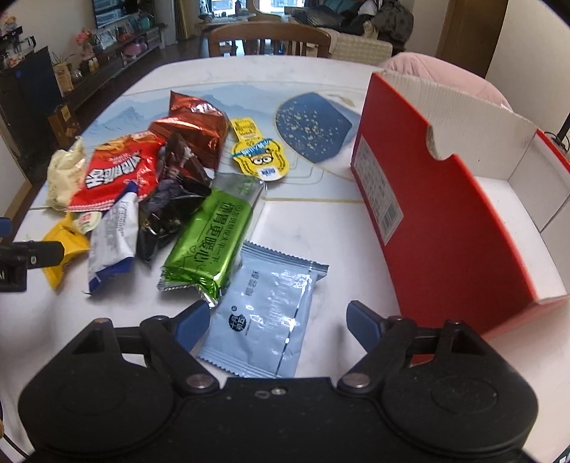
Determine whether point (174,60) is positioned farther from the camera than point (392,244). yes
Point (258,142) — depth (cm)? A rough figure will do. 26 cm
How much more distant from the viewpoint is point (63,147) than point (314,173) (cm)? A rough figure will do. 124 cm
Camera distance of point (109,57) (cm)? A rough figure will do. 195 cm
